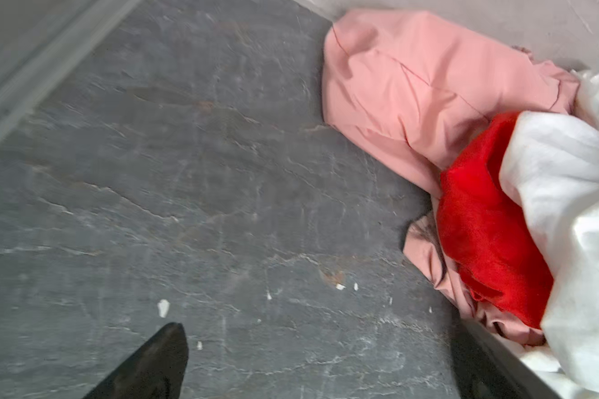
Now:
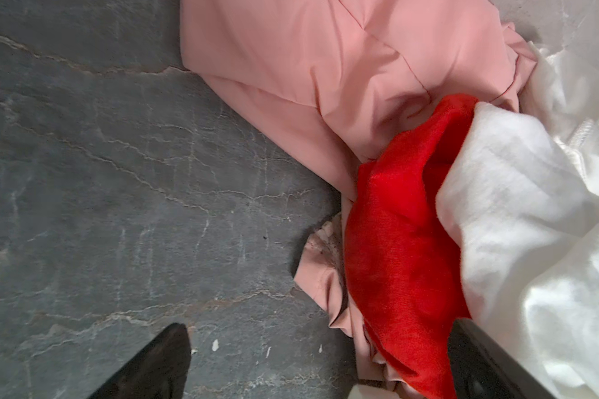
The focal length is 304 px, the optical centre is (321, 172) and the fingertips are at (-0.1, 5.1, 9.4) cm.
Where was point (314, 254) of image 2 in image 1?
[415, 235]
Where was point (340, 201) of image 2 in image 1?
[431, 200]
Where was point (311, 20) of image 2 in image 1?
[395, 87]
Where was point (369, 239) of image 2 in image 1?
[452, 209]
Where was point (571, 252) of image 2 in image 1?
out of view
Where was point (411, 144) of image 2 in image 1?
[473, 147]
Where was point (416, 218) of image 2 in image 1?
[488, 199]
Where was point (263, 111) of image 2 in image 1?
[372, 142]
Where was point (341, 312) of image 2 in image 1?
[442, 277]
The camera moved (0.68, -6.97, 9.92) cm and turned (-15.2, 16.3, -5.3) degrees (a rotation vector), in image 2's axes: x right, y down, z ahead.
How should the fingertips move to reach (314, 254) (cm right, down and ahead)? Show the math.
In image 1: (415, 235)
Lens distortion: small
With the camera's turn undone = (415, 235) rotated by (15.2, -16.3, 5.3) degrees = (322, 156)
Shift in y = 156 - 254 = -98 px
Pixels from centre = 156 - 172 = -16 px
Depth = (focal length · move down - pixels from centre · move ahead) / shift = (304 · (-6.97) - (-16) · 9.92) / (-98) = (-2118.88 - (-158.72)) / (-98) = -1960.16 / (-98) = 20.0 cm
Right of the camera ≈ -0.5 cm
Down from the camera ≈ 5.1 cm
From the fingertips = (right, down, depth) - fingertips = (-0.5, 5.1, 20.0) - (-0.1, 5.1, 9.4) = (-0.4, 0.0, 10.6) cm
Would the fingertips close on that exact spot? no
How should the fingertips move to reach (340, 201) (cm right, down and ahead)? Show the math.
In image 1: (431, 200)
Lens distortion: small
With the camera's turn undone = (431, 200) rotated by (15.2, -16.3, 5.3) degrees = (341, 125)
Shift in y = 125 - 201 = -76 px
Pixels from centre = 125 - 172 = -47 px
Depth = (focal length · move down - pixels from centre · move ahead) / shift = (304 · (-6.97) - (-47) · 9.92) / (-76) = (-2118.88 - (-466.24)) / (-76) = -1652.64 / (-76) = 21.7 cm
Right of the camera = (x - centre x) · depth / focal length = (340 - 321) · 21.7 / 304 = 1.4 cm
Down from the camera = (y - centre y) · depth / focal length = (201 - 172) · 21.7 / 304 = 2.1 cm
From the fingertips = (right, down, depth) - fingertips = (1.4, 2.1, 21.7) - (-0.1, 5.1, 9.4) = (1.5, -3.0, 12.3) cm
Would the fingertips close on that exact spot? no
